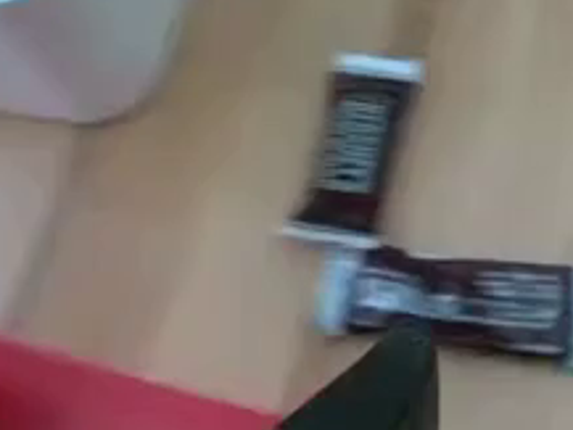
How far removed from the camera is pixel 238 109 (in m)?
0.309

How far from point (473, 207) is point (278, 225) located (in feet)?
0.212

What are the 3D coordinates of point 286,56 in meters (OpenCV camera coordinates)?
(0.001, -0.057, 0.313)

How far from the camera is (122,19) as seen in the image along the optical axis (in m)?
0.281

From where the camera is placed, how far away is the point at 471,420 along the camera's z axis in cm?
25.1

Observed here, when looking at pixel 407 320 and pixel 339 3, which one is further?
pixel 339 3

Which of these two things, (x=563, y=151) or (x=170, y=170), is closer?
(x=563, y=151)

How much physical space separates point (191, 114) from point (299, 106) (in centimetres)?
3.8

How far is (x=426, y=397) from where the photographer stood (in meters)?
0.087

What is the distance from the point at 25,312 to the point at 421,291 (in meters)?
0.129

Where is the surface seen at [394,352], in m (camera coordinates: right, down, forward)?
(0.012, 0.015, 0.093)

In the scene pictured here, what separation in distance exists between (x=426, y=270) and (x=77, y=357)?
113 mm

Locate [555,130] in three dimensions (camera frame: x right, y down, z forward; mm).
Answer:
(91, -29, 280)

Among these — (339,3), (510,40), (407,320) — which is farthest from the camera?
(339,3)

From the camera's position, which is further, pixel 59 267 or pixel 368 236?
pixel 59 267

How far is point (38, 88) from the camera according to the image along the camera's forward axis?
29.3 cm

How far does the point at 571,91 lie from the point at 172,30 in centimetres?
14.4

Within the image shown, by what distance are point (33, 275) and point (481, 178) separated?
0.494 ft

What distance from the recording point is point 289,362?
27.0 centimetres

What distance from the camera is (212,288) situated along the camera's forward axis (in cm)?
28.5

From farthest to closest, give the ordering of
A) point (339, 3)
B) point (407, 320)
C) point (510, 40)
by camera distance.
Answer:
point (339, 3)
point (510, 40)
point (407, 320)

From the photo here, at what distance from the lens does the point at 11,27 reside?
0.835 feet

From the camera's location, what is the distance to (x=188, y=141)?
0.308 metres
